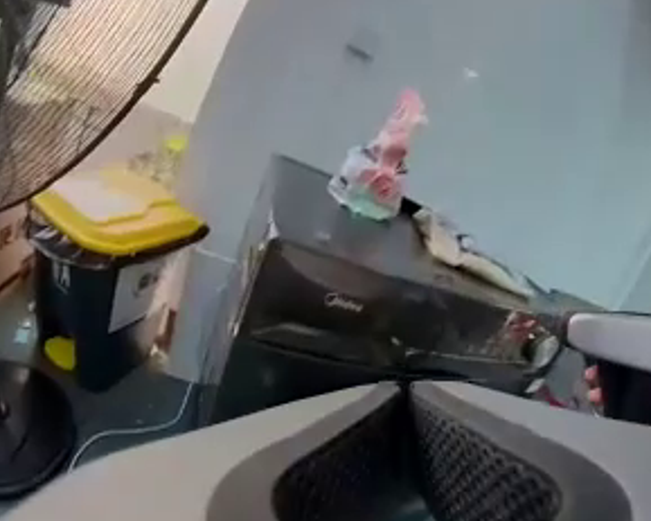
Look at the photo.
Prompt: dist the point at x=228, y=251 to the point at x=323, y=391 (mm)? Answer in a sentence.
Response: The segment joining the point at x=228, y=251 and the point at x=323, y=391 has a length of 757 mm.

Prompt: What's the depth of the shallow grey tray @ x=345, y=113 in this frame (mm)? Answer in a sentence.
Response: This image doesn't seem to have a shallow grey tray in it.

